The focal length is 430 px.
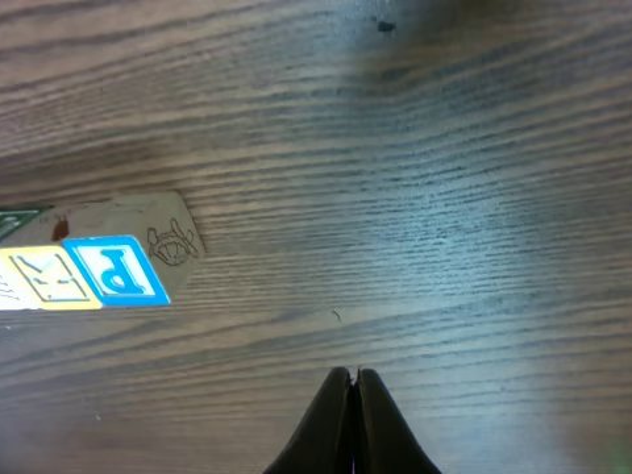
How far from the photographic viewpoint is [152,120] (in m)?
0.15

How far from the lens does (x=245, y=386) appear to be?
229 millimetres

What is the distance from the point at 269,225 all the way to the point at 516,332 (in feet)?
0.35

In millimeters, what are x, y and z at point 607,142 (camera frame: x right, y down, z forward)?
(85, -28, 117)

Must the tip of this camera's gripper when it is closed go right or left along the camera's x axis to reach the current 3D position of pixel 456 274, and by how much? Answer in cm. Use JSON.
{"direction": "right", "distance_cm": 4.5}

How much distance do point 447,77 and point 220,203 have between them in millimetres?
91

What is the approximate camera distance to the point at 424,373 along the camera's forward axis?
19.1 centimetres

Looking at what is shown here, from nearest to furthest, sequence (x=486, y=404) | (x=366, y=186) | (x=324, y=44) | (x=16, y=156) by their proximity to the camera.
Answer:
1. (x=324, y=44)
2. (x=366, y=186)
3. (x=16, y=156)
4. (x=486, y=404)

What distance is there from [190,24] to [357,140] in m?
0.06

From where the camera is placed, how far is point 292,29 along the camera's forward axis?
121 mm

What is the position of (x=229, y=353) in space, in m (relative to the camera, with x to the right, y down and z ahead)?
(-0.042, 0.058, 0.215)

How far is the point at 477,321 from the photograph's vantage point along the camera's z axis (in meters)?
0.17

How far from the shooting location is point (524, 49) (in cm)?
10.9

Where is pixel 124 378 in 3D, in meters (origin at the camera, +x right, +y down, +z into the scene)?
(-0.108, 0.080, 0.251)

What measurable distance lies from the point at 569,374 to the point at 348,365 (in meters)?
0.10

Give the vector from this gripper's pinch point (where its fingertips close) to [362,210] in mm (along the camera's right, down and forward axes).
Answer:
(9, -44, 55)

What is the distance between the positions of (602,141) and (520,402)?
0.414 feet

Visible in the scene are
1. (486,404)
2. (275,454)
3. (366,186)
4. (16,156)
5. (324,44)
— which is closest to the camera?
(324,44)

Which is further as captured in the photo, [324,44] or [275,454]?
[275,454]

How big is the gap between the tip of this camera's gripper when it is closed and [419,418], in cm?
13.7

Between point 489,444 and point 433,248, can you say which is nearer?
point 433,248

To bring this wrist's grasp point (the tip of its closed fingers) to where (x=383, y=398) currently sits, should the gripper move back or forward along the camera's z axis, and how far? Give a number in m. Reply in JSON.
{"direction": "back", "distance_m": 0.019}

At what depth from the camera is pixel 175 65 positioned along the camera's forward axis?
0.447 ft

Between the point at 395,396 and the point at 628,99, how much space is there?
15.8 centimetres

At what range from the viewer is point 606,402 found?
0.17 metres

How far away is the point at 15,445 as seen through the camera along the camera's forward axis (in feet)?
1.12

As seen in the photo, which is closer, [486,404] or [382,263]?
[382,263]
